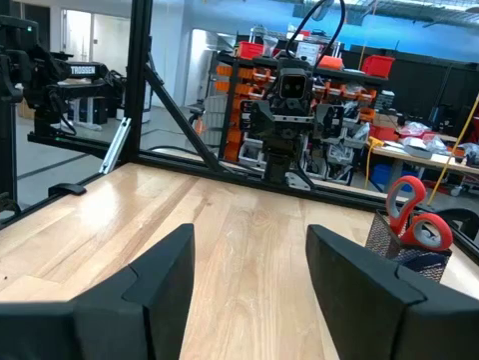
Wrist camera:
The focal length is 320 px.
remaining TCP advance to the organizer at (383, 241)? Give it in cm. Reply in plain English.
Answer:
Still 25.0 centimetres.
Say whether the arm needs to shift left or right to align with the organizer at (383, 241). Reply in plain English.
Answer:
Hmm, right.
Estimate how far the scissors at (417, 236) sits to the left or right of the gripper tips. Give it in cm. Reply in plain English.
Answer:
Roughly 19.8 centimetres to the right.
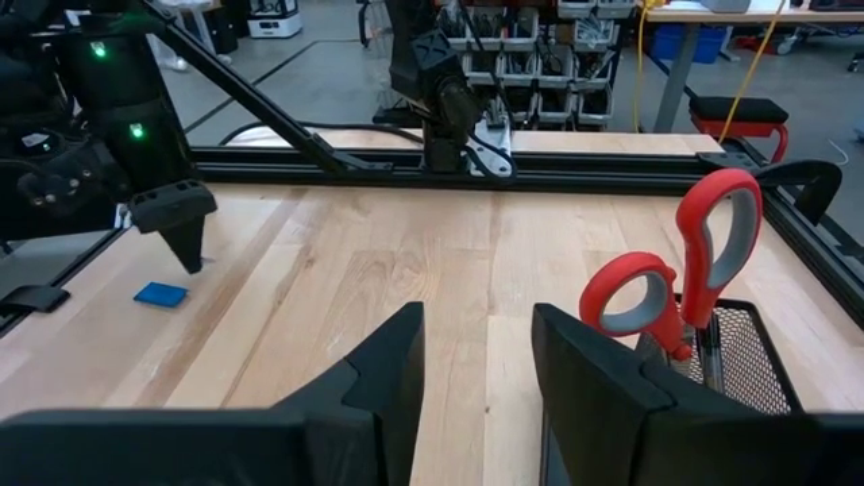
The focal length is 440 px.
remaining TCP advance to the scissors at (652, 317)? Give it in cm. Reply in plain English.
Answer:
Still 6.7 centimetres.
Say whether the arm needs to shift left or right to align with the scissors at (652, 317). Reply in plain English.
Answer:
Hmm, right.
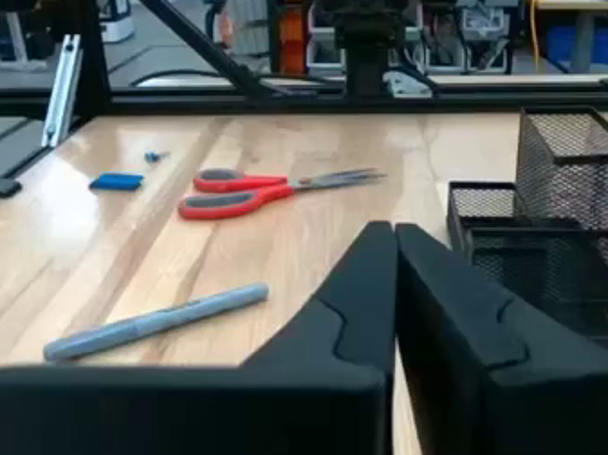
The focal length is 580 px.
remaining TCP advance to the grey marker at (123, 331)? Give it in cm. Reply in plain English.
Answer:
Still 19.1 centimetres.
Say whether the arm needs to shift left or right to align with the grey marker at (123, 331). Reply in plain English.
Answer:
Hmm, left.
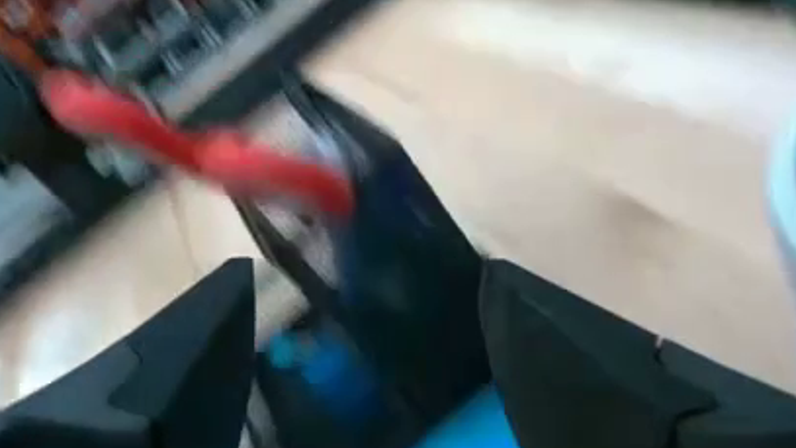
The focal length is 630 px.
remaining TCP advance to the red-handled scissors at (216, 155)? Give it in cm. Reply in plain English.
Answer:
Still 4.4 centimetres.
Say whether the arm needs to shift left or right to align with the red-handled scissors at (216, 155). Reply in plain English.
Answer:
Hmm, left.
